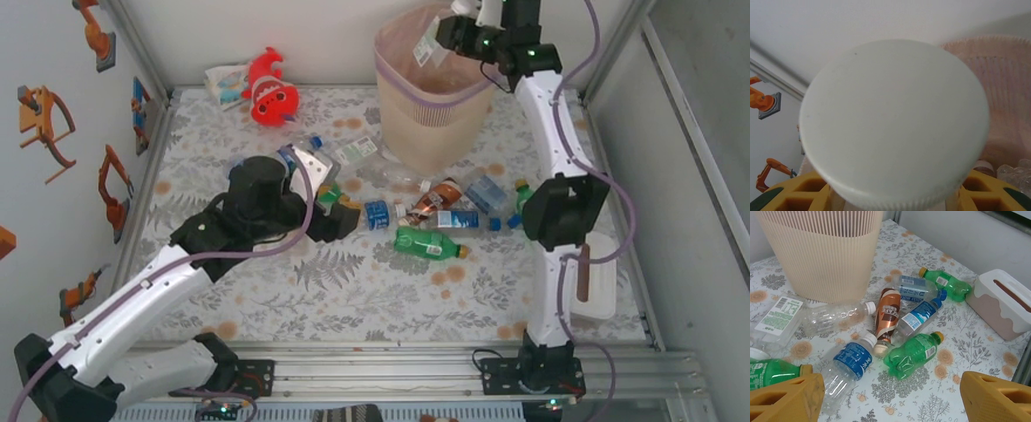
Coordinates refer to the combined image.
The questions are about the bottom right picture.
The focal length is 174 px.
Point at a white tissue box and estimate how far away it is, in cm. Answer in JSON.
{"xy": [1004, 303], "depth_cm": 43.4}
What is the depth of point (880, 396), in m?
0.338
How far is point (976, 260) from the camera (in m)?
0.745
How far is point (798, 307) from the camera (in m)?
0.377
